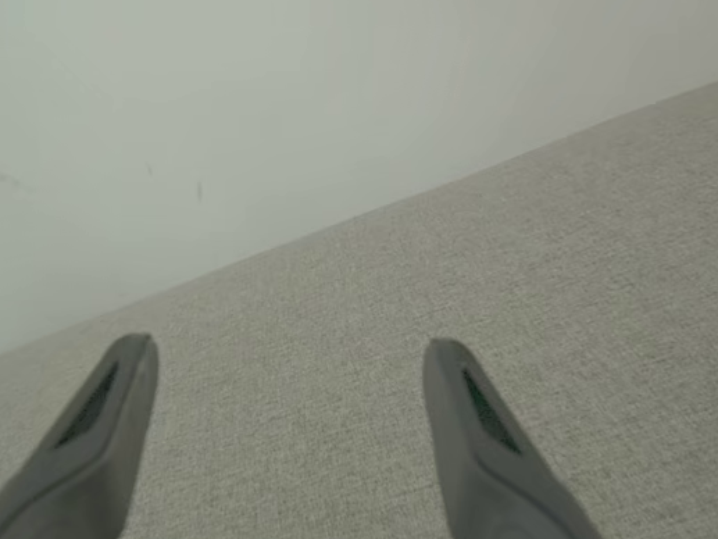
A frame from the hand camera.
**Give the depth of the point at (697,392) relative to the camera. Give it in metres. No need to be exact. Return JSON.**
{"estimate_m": 0.23}

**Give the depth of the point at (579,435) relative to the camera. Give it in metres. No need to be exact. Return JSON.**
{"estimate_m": 0.23}

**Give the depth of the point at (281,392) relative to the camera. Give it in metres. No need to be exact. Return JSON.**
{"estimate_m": 0.29}

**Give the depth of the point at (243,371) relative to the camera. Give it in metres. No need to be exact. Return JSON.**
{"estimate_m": 0.31}

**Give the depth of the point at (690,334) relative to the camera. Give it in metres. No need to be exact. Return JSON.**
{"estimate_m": 0.25}

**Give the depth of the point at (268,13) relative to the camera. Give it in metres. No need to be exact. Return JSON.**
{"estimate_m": 0.55}

